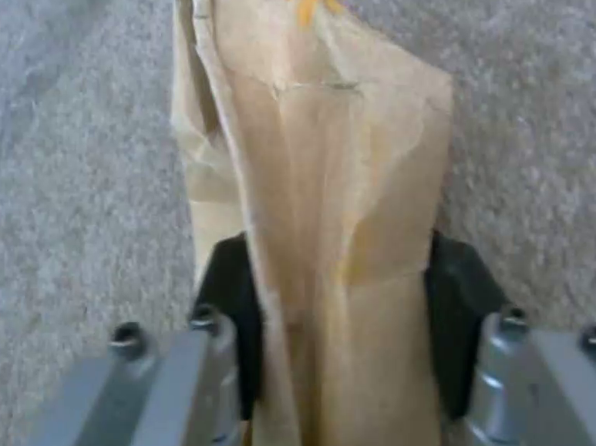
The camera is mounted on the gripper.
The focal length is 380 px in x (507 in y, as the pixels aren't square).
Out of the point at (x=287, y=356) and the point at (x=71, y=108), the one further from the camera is the point at (x=71, y=108).
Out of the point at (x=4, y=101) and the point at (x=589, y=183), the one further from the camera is the point at (x=4, y=101).
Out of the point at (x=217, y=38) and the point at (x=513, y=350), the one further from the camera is the point at (x=217, y=38).
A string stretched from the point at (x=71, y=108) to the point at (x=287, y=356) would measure 16.9 centimeters.
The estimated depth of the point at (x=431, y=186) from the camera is 10.4 centimeters.
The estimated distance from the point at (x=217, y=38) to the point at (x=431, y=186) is 7.4 centimeters.
